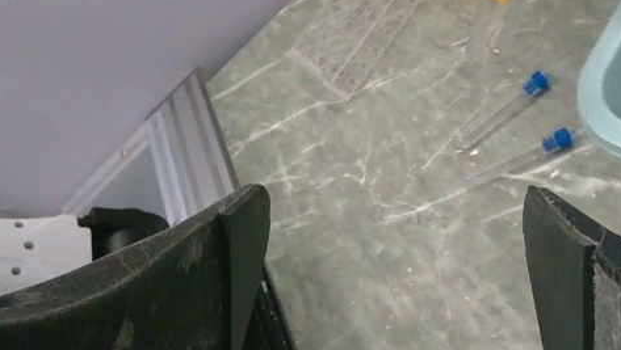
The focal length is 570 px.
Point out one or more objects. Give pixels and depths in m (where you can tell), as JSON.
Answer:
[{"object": "clear plastic rack", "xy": [356, 26]}, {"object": "grey marbled table", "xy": [402, 315], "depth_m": 0.425}]

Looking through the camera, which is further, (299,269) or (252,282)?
(299,269)

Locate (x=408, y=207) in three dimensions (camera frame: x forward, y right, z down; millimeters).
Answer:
(451, 79, 26)

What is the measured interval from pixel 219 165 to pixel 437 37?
0.266 meters

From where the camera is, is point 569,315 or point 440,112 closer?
point 569,315

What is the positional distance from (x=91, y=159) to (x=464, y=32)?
50.3cm

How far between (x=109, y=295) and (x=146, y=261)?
1.5 centimetres

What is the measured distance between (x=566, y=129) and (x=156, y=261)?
0.344m

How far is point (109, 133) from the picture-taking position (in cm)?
74.1

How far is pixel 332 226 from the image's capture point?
0.497 meters

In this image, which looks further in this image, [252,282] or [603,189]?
[603,189]

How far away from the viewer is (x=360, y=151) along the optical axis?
1.648 feet

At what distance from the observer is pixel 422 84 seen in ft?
1.577

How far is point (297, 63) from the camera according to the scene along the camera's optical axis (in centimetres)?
59.8

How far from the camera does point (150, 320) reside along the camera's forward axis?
0.298 ft

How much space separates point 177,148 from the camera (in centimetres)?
67.5

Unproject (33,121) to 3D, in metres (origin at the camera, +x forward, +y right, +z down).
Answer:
(0.693, -0.301, -0.062)

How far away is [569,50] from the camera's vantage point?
0.398 metres
